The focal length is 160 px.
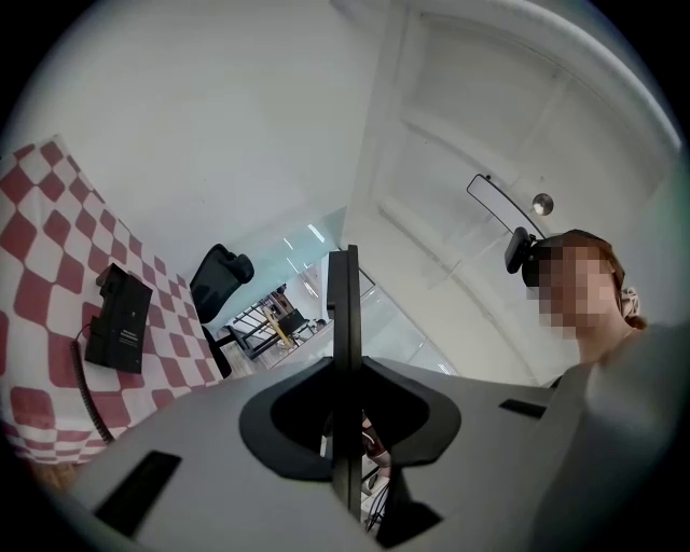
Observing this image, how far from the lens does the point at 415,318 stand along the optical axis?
2.329 m

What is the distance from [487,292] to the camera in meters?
2.107

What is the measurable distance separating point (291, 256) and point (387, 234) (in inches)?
67.96

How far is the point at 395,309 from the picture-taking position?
2397 mm

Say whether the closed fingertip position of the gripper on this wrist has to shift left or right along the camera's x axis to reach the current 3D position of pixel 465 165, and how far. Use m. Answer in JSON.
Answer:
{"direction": "right", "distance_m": 1.360}

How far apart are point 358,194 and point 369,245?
0.846 meters

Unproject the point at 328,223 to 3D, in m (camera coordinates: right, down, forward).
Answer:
(-0.227, -0.718, 2.032)

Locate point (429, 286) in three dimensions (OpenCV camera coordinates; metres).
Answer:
(1.375, 0.116, 2.508)

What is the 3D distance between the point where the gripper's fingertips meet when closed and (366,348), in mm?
2275

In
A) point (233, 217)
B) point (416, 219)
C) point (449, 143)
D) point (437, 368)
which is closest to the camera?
point (233, 217)

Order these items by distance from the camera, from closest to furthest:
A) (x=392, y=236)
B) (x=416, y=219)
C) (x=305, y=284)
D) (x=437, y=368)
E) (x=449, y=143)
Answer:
(x=449, y=143) → (x=437, y=368) → (x=416, y=219) → (x=392, y=236) → (x=305, y=284)

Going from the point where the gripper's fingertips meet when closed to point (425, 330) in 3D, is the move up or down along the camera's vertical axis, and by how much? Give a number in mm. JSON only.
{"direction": "down", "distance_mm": 721}

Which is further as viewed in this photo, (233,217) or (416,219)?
(416,219)

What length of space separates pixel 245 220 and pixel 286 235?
1.710 feet

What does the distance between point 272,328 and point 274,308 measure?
0.417 metres

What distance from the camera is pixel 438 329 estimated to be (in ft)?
7.427

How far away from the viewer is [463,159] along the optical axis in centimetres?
136.7

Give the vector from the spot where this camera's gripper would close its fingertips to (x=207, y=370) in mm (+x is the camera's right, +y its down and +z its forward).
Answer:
(-468, 250, 292)

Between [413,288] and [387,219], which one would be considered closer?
[413,288]

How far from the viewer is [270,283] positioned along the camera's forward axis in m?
2.075

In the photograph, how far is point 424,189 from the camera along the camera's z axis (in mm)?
2023

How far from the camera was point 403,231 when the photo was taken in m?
2.779

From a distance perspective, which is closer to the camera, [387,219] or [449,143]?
[449,143]

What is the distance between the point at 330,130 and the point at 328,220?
1.039 metres

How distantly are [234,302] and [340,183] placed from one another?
1887mm

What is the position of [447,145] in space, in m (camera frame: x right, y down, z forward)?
(1.188, -1.569, 1.393)

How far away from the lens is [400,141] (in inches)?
70.70
